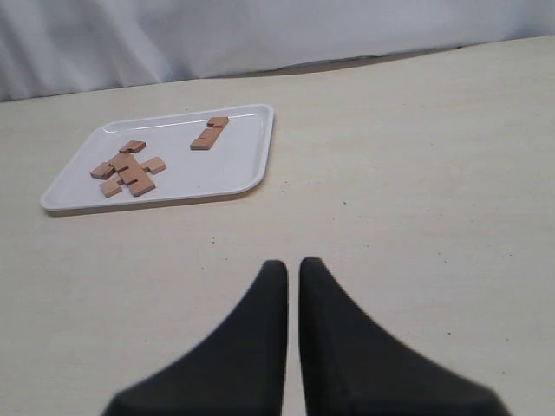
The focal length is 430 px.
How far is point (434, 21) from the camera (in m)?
0.610
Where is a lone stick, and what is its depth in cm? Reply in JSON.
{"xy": [210, 133], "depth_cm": 53.2}
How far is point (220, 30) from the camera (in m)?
0.646
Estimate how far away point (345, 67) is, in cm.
64.6
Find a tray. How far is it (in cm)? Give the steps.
Location: (239, 165)
Edges: (59, 173), (270, 147)
Span in pixels = √((270 − 59)² + (173 − 147)²) = 213 px
True span ≈ 25.3 cm
Distance from the camera = focal length × true span ÷ span in pixels = 430 × 25.3 ÷ 213 = 51.1 cm
